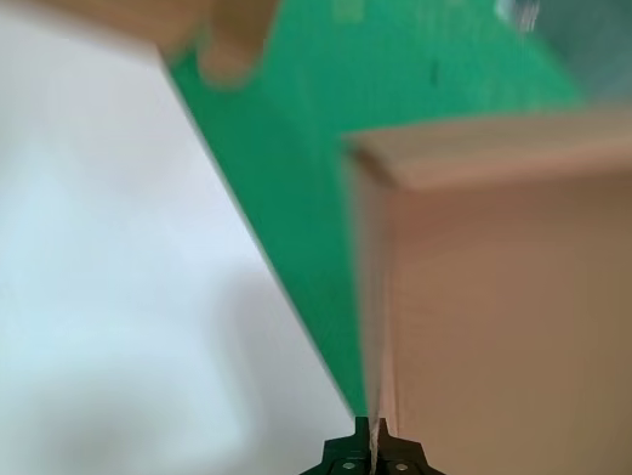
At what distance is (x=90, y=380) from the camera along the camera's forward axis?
0.251 m

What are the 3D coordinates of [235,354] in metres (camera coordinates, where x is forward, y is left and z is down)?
(0.290, 0.049, 0.071)

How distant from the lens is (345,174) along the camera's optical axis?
41.6cm

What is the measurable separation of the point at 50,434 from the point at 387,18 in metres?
0.555

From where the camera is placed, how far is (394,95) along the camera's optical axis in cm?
51.2

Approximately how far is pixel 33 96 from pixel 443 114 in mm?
390

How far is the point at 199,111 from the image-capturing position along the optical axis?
0.386 m

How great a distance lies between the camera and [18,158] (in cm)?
30.3

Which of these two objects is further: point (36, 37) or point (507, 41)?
point (507, 41)

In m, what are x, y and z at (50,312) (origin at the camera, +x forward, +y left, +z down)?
(0.262, 0.143, 0.041)

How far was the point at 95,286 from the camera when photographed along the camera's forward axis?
0.915 feet

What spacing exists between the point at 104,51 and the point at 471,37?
48.6 cm

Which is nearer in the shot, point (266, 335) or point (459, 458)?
point (459, 458)

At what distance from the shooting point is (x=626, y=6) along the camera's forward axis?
129.75 inches

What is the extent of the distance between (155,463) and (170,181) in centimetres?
18.3

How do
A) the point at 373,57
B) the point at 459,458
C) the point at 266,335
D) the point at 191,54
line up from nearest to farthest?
the point at 459,458 < the point at 266,335 < the point at 191,54 < the point at 373,57

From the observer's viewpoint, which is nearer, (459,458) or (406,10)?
(459,458)

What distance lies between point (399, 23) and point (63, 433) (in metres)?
0.562

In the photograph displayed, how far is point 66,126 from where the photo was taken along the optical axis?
329 mm

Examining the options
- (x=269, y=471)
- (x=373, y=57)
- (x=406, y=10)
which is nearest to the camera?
(x=269, y=471)

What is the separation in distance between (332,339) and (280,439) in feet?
0.250

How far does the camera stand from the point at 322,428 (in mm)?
286

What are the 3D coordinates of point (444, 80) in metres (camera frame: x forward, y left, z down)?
(0.568, -0.155, -0.188)
